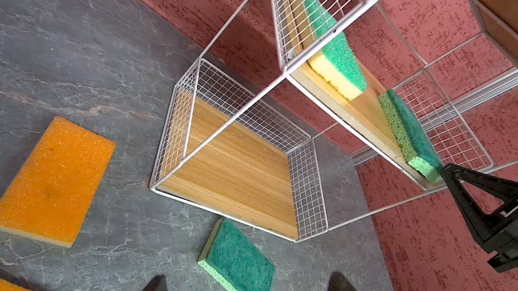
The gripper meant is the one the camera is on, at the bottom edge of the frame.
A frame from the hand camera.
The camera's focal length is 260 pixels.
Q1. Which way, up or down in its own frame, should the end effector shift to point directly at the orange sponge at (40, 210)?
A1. Down.

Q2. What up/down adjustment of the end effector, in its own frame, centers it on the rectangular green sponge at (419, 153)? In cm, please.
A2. Down by 6.1cm.

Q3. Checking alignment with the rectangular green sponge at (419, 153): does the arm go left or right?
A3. Right.

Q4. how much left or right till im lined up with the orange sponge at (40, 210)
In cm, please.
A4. Left by 18.8cm.

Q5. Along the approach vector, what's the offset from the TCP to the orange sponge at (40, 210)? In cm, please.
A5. 12.7cm.

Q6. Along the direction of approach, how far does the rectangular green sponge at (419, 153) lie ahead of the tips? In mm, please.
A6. 203mm.

